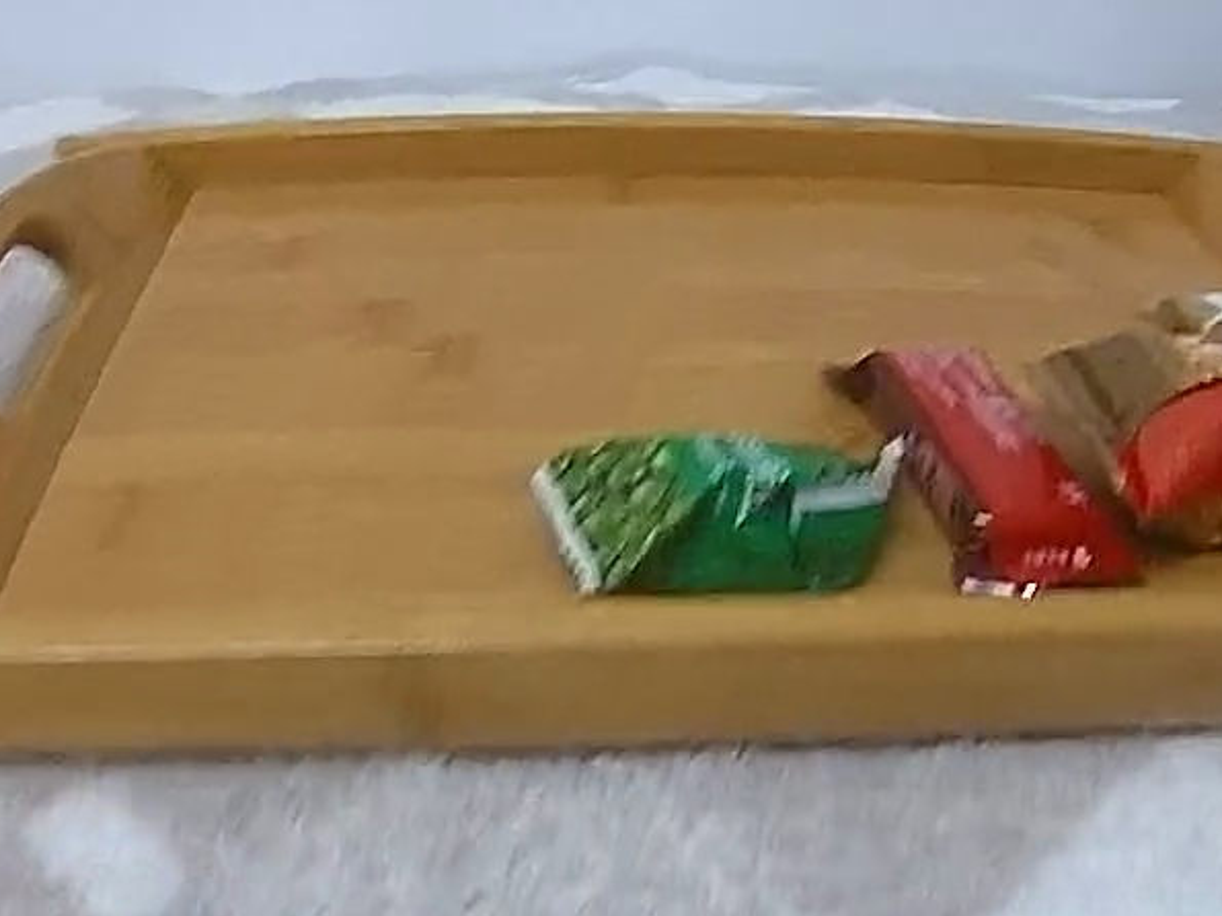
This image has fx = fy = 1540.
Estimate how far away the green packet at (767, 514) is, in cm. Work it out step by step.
Physical size ≈ 6.3 cm
Edges: (543, 514), (890, 514)
Size in pixels = 890 - 543 = 347 px
Depth = focal length × physical size / size in pixels = 1540 × 6.3 / 347 = 28.0 cm
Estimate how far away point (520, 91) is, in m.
0.586
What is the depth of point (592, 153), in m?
0.434
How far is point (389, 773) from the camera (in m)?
0.248
